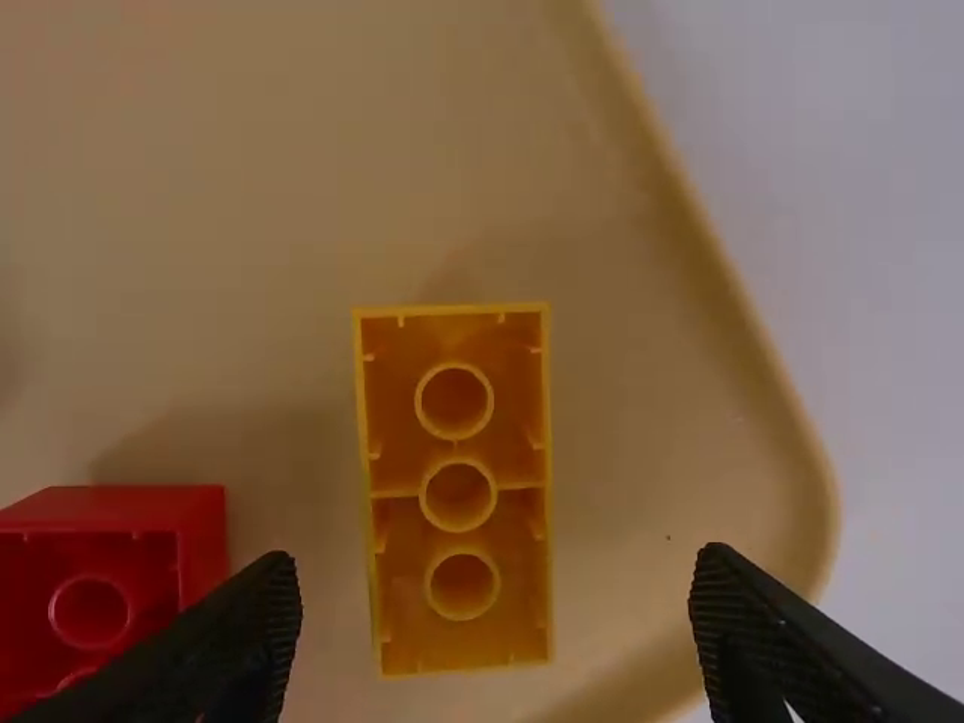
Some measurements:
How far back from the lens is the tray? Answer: 0.11 meters
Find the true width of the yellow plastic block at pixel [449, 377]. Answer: 0.03 meters
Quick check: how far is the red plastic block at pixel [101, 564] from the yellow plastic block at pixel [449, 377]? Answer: 0.07 meters
